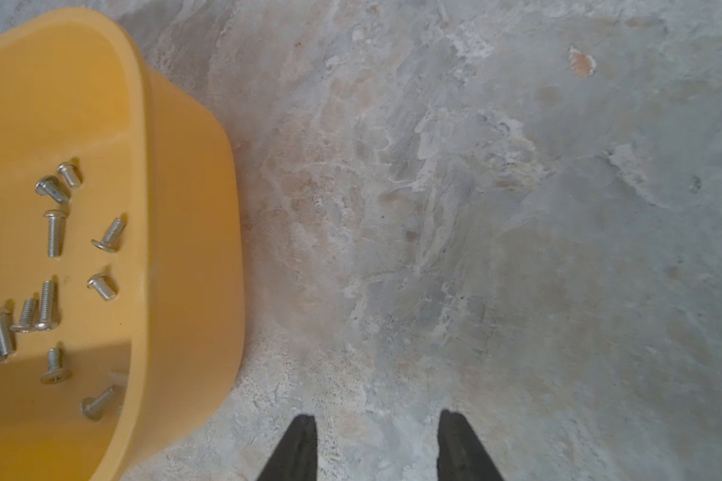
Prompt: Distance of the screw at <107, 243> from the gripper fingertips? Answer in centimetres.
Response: 18.0 cm

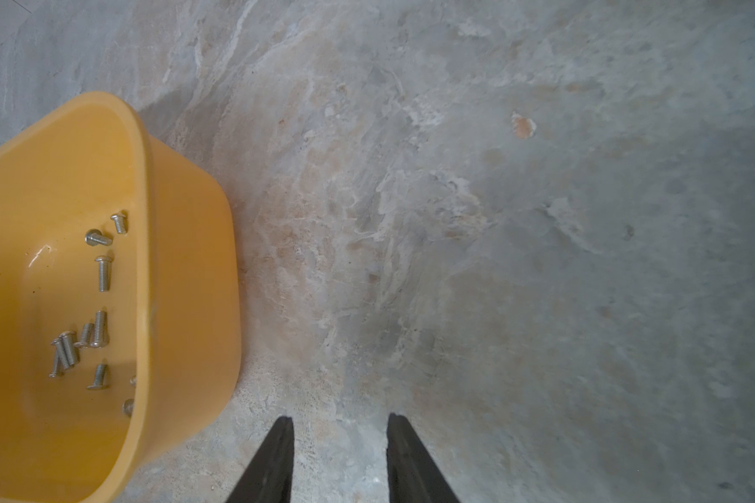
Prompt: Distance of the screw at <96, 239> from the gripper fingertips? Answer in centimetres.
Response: 22.5 cm

